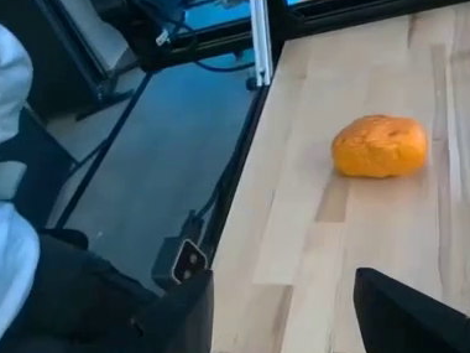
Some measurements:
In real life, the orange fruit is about nine centimetres long.
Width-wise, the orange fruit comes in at six centimetres.
